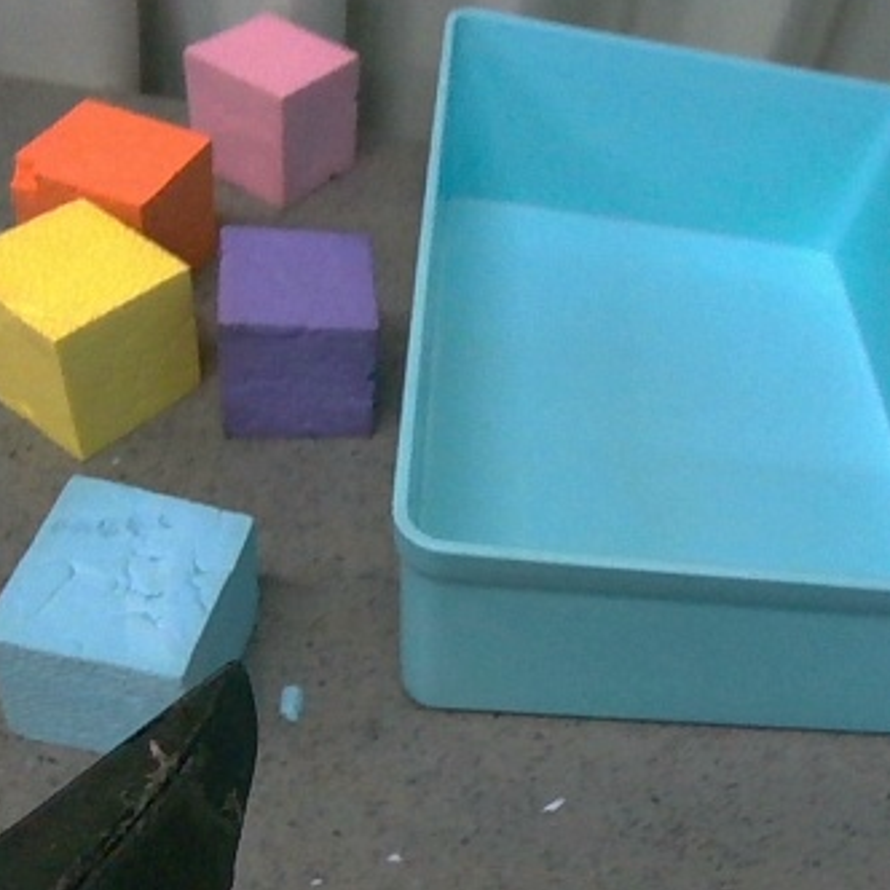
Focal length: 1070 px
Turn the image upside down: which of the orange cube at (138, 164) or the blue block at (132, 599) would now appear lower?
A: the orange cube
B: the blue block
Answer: A
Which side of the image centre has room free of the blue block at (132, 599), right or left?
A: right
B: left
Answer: A
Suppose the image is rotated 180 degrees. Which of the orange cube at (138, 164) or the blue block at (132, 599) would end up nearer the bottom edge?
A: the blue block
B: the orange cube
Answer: B
